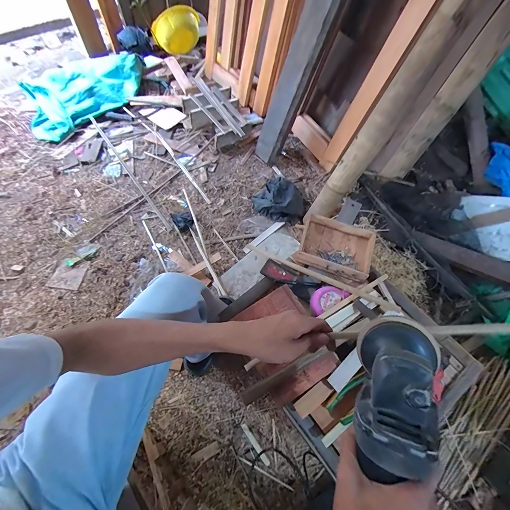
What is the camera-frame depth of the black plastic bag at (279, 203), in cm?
105.9
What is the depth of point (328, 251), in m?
0.570
